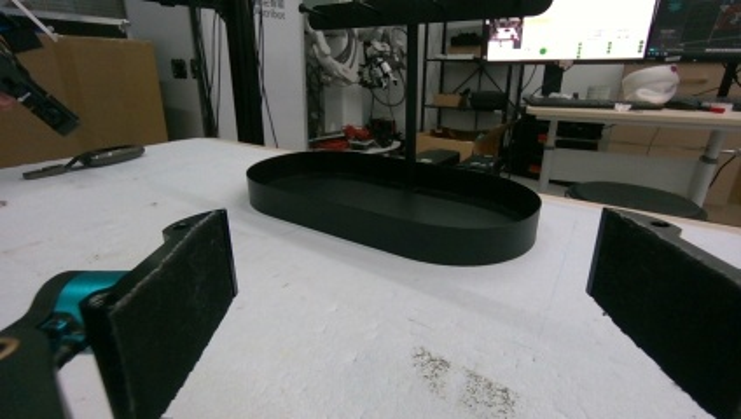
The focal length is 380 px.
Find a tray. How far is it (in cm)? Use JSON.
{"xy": [443, 215], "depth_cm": 35.7}
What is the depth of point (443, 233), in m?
0.264
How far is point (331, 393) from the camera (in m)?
0.165
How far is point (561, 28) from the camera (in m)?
1.478
